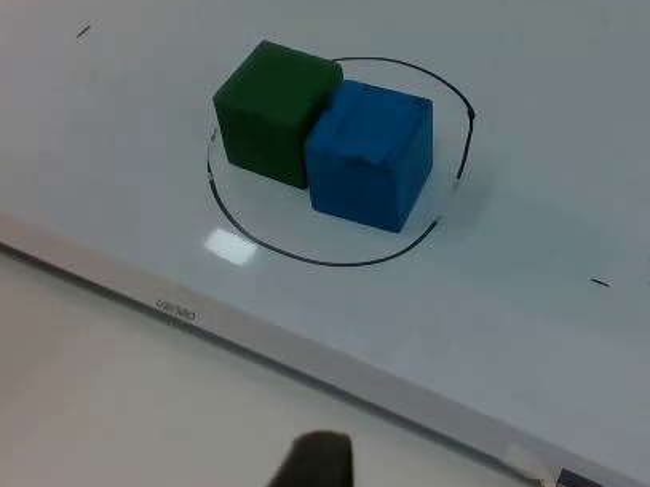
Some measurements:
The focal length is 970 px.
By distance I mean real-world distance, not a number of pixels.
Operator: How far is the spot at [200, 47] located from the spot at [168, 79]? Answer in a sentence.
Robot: The vector from the spot at [200, 47] to the spot at [168, 79] has a length of 32 millimeters.
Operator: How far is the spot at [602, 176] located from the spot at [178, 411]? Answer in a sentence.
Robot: The vector from the spot at [602, 176] to the spot at [178, 411] has a length of 243 millimeters.
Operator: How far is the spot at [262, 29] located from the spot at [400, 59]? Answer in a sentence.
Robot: The vector from the spot at [262, 29] to the spot at [400, 59] has a length of 91 millimeters.
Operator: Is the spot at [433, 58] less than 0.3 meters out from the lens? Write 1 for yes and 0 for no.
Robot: 0
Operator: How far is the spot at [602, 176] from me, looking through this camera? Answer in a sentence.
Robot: The spot at [602, 176] is at a depth of 497 millimeters.
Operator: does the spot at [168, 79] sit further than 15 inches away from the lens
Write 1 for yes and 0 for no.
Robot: 1
